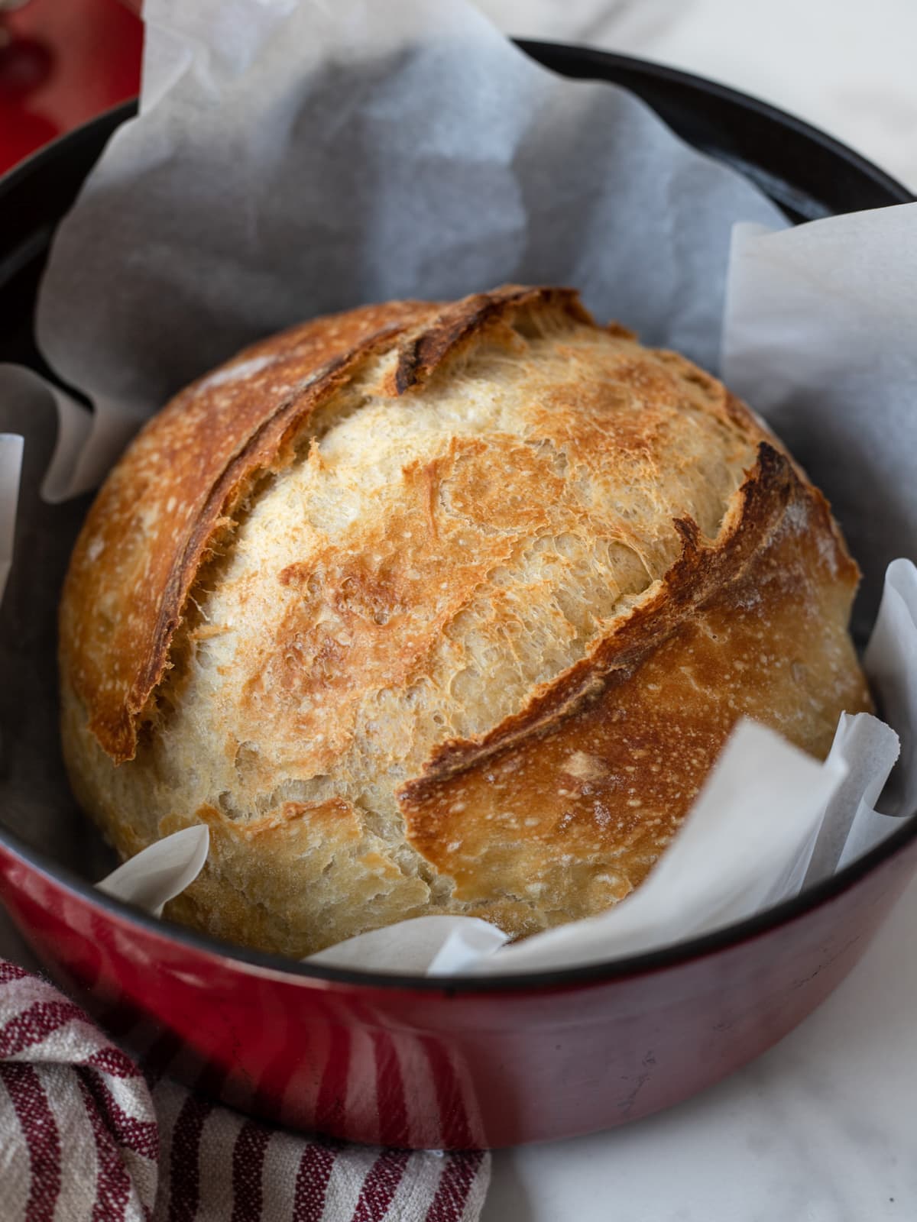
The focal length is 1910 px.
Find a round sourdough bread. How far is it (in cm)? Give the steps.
Location: (439, 616)
Edges: (66, 714), (831, 518)
Size in pixels = √((831 - 66)² + (714 - 518)²) = 790 px
Physical size ≈ 20.5 cm
Distance = focal length × physical size / size in pixels = 1910 × 20.5 / 790 = 49.6 cm
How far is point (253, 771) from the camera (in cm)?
48.8
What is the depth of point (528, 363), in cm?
54.1
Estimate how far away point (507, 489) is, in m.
0.500
